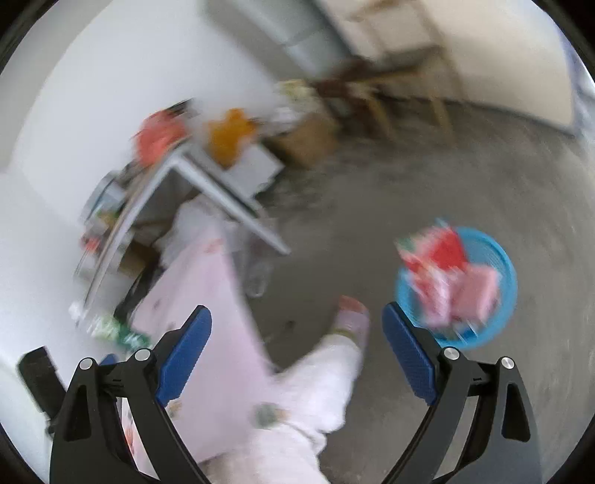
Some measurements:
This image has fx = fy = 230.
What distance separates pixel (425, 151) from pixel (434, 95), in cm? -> 29.6
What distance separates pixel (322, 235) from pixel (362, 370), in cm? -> 62.5
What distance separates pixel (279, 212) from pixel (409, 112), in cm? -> 105.3
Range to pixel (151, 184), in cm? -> 73.5
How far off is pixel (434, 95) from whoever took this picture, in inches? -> 24.5
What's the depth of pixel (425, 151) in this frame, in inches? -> 34.3
